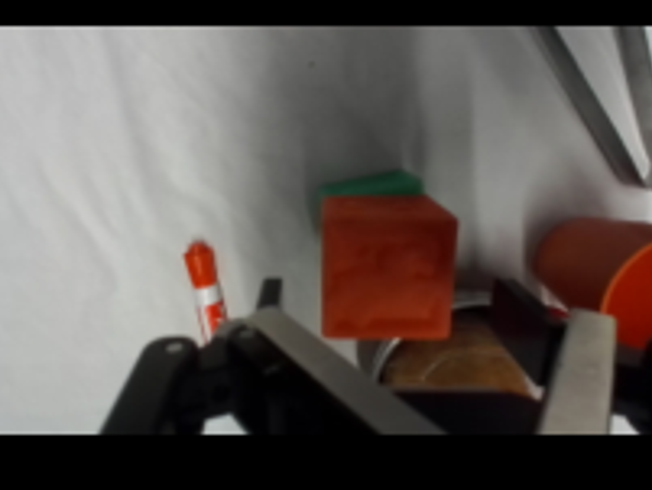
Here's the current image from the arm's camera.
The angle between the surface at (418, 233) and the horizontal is 3 degrees.
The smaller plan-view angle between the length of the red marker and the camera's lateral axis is 82 degrees.
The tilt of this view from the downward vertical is 15 degrees.
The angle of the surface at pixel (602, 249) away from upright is 8 degrees.
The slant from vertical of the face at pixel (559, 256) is 6 degrees.
